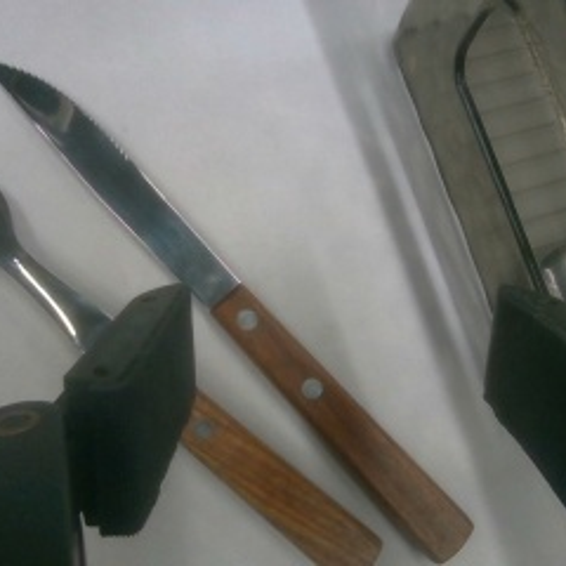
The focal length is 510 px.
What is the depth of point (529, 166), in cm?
17.8
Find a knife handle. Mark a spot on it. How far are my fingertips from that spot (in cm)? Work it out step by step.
Where the fingertips would meet: pixel (334, 313), depth: about 11.2 cm
Knife handle: pixel (420, 510), depth: about 14.4 cm
Forward = object depth - fingertip depth = 14.4 - 11.2 = 3.2 cm
Right of the fingertips: about 2.7 cm
Down from the fingertips: about 5.8 cm
Distance = sqrt(forward^2 + right^2 + down^2) = sqrt(3.2^2 + 2.7^2 + 5.8^2) = 7.2 cm
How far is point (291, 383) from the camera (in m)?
0.15
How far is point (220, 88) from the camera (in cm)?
17.1
